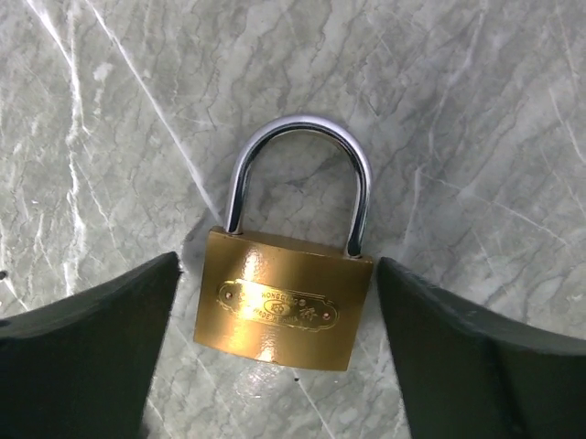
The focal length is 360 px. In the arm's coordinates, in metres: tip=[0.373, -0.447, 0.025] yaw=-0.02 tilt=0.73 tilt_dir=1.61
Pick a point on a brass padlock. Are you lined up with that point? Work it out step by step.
Brass padlock: at (283, 306)
Spot straight below the gripper: (277, 264)
Gap right in the image ≈ 0.003 m
Gap up in the image ≈ -0.014 m
Image right, in the arm's axes = (cos(yaw), sin(yaw)) = (cos(-0.02), sin(-0.02)) = (1.000, -0.020)
Image up, in the arm's axes = (-sin(yaw), cos(yaw)) = (0.020, 1.000)
Move = gap right × image right + gap up × image up = 0.003 × (1.000, -0.020) + (-0.014) × (0.020, 1.000) = (0.003, -0.014) m
New position = tip + move = (0.373, -0.447) + (0.003, -0.014) = (0.376, -0.461) m
Length of the move = √(0.003² + (-0.014)²) = 0.014 m
Lined up (within 0.02 m)? 0.014 < 0.02, so yes
